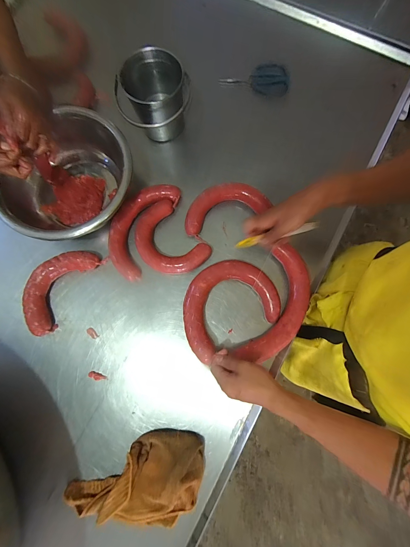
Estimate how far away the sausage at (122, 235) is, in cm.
57.6
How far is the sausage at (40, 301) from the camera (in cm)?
55.3
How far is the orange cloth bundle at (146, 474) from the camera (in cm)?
47.5
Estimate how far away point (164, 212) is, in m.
0.544
